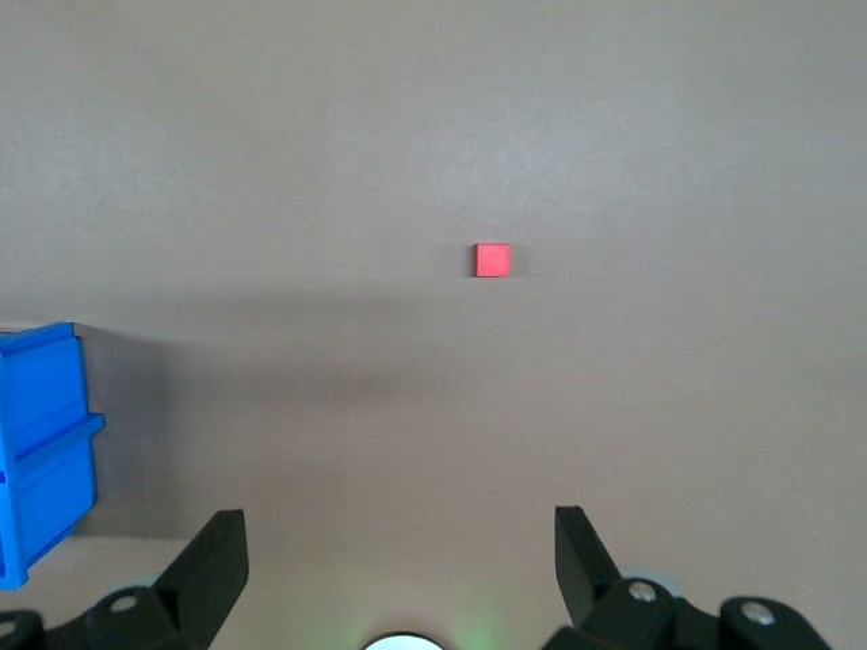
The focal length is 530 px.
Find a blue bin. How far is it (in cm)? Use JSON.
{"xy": [46, 423], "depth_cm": 56.9}
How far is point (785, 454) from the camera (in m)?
0.65
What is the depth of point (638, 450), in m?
0.65
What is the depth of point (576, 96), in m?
0.57
